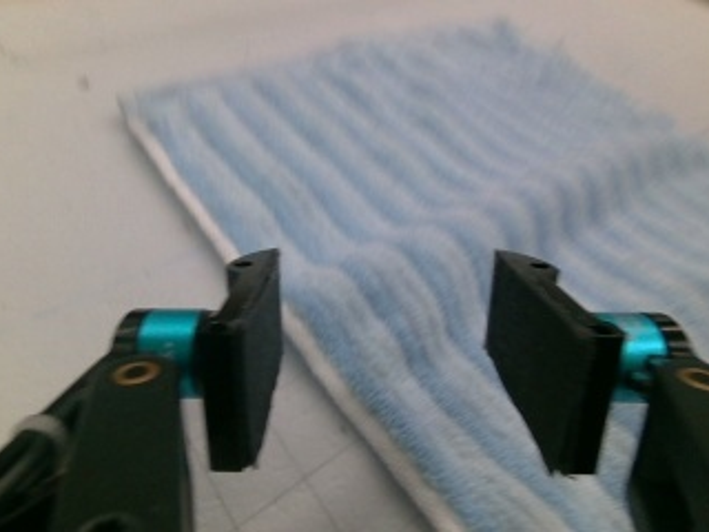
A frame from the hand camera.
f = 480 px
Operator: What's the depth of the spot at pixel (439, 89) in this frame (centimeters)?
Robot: 26.1
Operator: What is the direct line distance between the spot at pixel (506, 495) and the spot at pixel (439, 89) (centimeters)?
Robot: 20.6
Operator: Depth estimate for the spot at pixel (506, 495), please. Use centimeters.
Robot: 12.5
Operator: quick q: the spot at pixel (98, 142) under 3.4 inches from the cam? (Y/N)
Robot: N.
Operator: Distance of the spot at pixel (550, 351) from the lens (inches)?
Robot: 3.2
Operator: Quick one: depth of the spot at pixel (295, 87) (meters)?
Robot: 0.239
